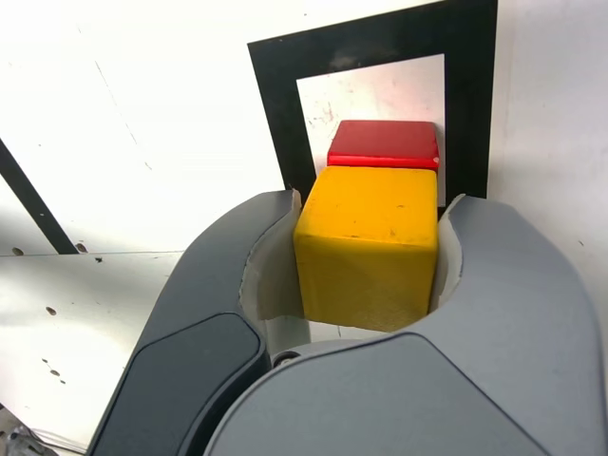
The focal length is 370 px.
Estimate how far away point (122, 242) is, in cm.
25.0
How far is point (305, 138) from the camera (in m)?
0.178
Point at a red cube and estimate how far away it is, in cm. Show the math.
Position in the image: (384, 143)
Edge pixels: (331, 141), (438, 146)
Size in the image = √((438 − 331)² + (146 − 141)²) = 107 px
True size ≈ 4.0 cm
Depth = focal length × true size / size in the image = 370 × 4.0 / 107 = 13.8 cm
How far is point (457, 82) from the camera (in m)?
0.149
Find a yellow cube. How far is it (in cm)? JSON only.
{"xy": [368, 245], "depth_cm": 10.3}
